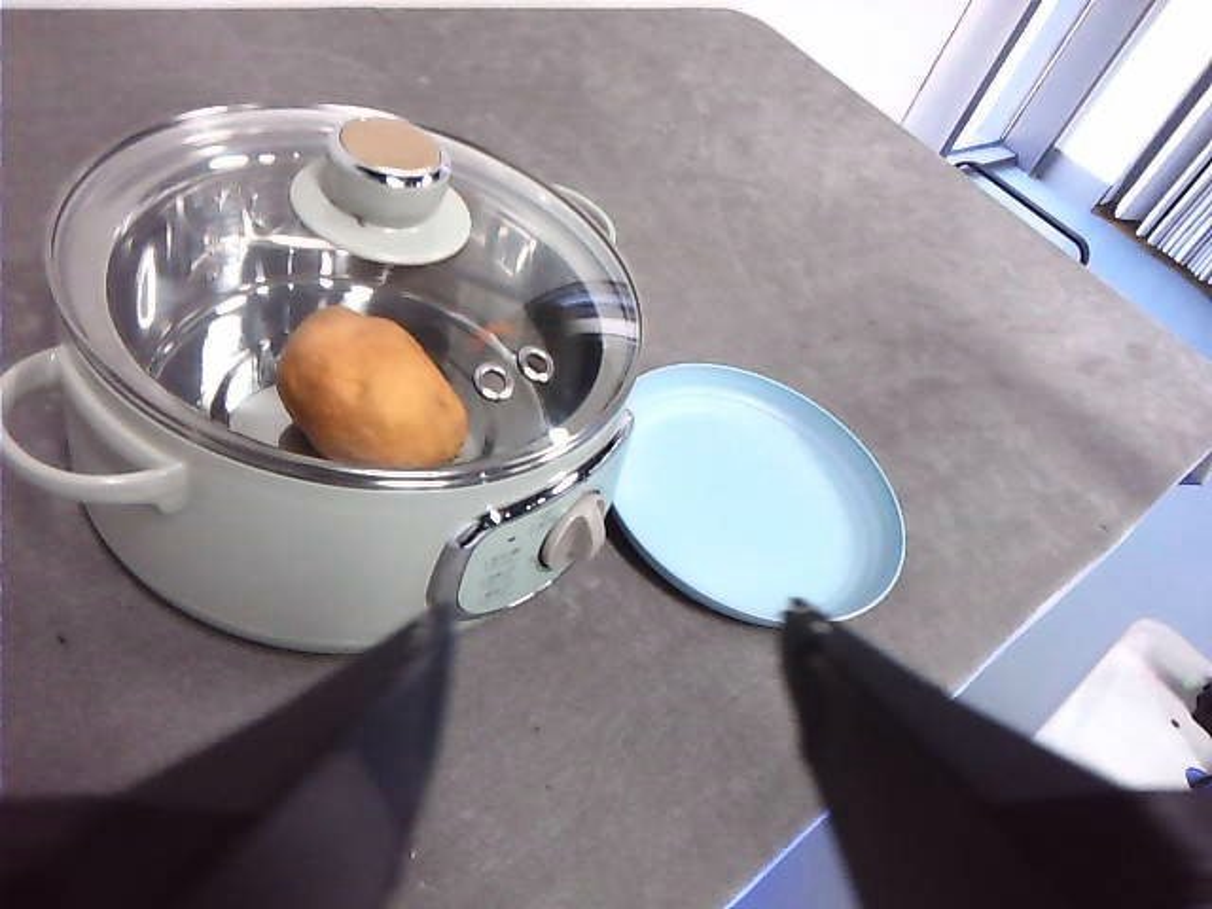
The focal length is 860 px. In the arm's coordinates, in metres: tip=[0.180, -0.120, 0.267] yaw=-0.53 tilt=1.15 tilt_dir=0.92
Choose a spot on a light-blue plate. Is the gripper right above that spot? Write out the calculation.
Light-blue plate: pixel (758, 491)
Where the gripper would land: below the picture
Offset right in the picture ≈ 0.162 m
Offset up in the picture ≈ 0.290 m
Picture right, in the arm's axes = (cos(yaw), sin(yaw)) = (cos(-0.53), sin(-0.53)) = (0.863, -0.506)
Picture up, in the arm's axes = (-sin(yaw), cos(yaw)) = (0.506, 0.863)
Move = offset right × picture right + offset up × picture up = 0.162 × (0.863, -0.506) + 0.290 × (0.506, 0.863) = (0.287, 0.168) m
Target = tip + move = (0.180, -0.120) + (0.287, 0.168) = (0.467, 0.048) m
Length of the move = √(0.287² + 0.168²) = 0.333 m
Lined up (within 0.02 m)? 0.333 ≥ 0.02, so no
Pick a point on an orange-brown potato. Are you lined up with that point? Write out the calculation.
Orange-brown potato: pixel (374, 391)
Where the gripper would land: below the picture
Offset right in the picture ≈ -0.066 m
Offset up in the picture ≈ 0.204 m
Picture right, in the arm's axes = (cos(yaw), sin(yaw)) = (cos(-0.53), sin(-0.53)) = (0.863, -0.506)
Picture up, in the arm's axes = (-sin(yaw), cos(yaw)) = (0.506, 0.863)
Move = offset right × picture right + offset up × picture up = -0.066 × (0.863, -0.506) + 0.204 × (0.506, 0.863) = (0.046, 0.209) m
Target = tip + move = (0.180, -0.120) + (0.046, 0.209) = (0.226, 0.089) m
Length of the move = √(0.046² + 0.209²) = 0.214 m
Lined up (within 0.02 m)? 0.214 ≥ 0.02, so no
